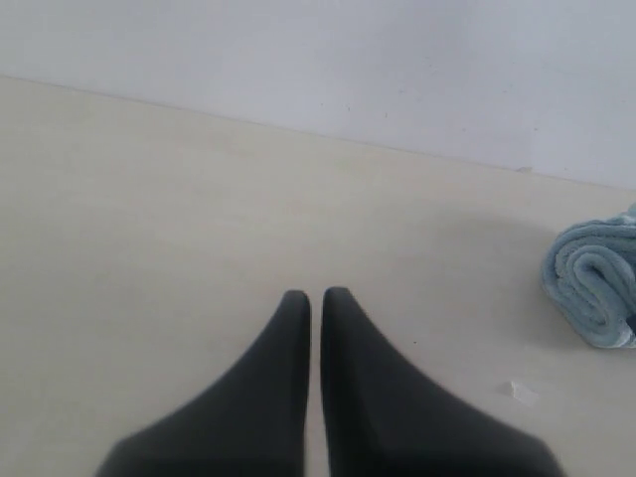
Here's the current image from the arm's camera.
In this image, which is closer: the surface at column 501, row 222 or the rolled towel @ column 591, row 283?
rolled towel @ column 591, row 283
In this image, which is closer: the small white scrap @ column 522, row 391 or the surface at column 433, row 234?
small white scrap @ column 522, row 391
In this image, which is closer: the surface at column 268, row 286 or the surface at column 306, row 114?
surface at column 268, row 286
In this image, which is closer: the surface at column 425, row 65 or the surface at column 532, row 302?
surface at column 532, row 302
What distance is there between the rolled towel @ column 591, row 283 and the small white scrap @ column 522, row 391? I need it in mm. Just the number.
102
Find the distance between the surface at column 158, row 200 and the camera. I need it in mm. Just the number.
461
